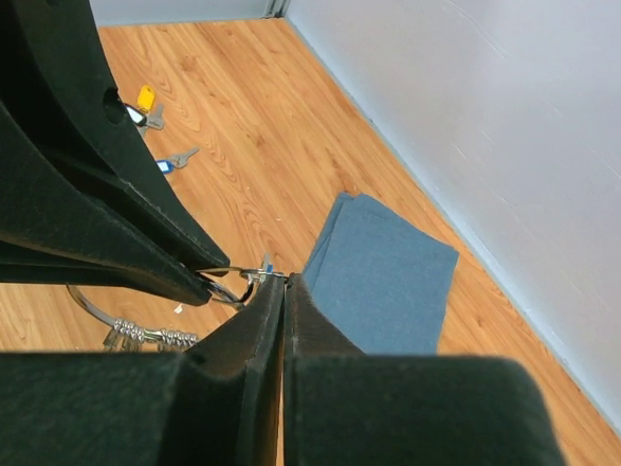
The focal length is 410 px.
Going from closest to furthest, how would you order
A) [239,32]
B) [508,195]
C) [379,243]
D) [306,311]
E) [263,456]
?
1. [263,456]
2. [306,311]
3. [379,243]
4. [508,195]
5. [239,32]

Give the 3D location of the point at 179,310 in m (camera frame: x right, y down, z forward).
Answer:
(-0.150, 0.089, 0.468)

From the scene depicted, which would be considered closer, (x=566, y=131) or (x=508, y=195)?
(x=566, y=131)

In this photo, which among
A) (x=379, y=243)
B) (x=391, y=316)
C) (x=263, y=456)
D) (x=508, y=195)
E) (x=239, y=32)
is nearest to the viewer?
(x=263, y=456)

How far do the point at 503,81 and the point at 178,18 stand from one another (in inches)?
23.36

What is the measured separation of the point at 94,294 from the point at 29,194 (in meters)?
0.414

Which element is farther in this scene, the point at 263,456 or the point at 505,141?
the point at 505,141

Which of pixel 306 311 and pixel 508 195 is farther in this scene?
pixel 508 195

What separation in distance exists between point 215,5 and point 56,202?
858 mm

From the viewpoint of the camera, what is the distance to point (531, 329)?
67.5 cm

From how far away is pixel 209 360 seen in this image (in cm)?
7.2

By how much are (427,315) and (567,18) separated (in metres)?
0.431

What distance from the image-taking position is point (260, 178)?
0.618m

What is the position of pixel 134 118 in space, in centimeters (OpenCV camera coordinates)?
(-24.8, -16.2, 57.3)

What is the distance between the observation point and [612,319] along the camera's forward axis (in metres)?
0.607

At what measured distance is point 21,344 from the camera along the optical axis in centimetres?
39.1

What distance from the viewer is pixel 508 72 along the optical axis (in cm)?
60.5

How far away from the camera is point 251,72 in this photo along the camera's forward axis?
73.7 centimetres

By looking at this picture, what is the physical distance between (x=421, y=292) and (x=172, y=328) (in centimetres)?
34.4

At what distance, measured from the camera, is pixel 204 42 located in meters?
0.729

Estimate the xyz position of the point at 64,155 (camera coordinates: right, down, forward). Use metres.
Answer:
(-0.055, -0.017, 0.089)

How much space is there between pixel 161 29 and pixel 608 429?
97.0 cm

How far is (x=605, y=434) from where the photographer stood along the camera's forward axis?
2.040 ft
